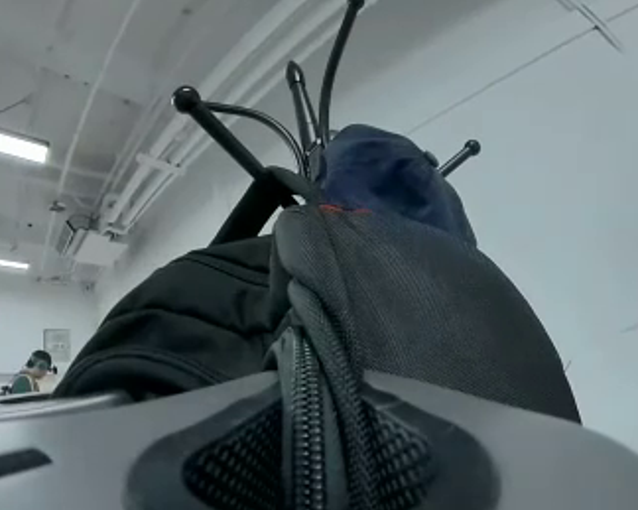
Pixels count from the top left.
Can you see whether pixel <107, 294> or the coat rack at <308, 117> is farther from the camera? Pixel <107, 294>.
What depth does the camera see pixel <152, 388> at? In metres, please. About 0.16 m.
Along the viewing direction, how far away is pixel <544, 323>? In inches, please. About 35 in.
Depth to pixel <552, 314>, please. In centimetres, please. About 88 cm.
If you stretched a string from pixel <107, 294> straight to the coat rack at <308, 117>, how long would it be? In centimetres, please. About 539 cm.
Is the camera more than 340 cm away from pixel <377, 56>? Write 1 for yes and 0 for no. 0
